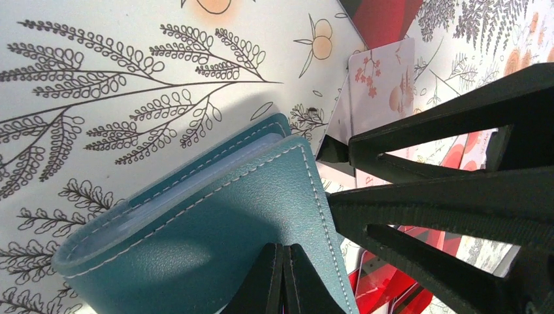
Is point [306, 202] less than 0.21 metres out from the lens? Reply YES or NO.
YES
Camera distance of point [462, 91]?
21 centimetres
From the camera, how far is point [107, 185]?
8 centimetres
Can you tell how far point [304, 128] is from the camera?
12 centimetres
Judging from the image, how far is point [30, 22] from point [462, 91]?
24 centimetres
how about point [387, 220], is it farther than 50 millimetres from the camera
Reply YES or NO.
YES
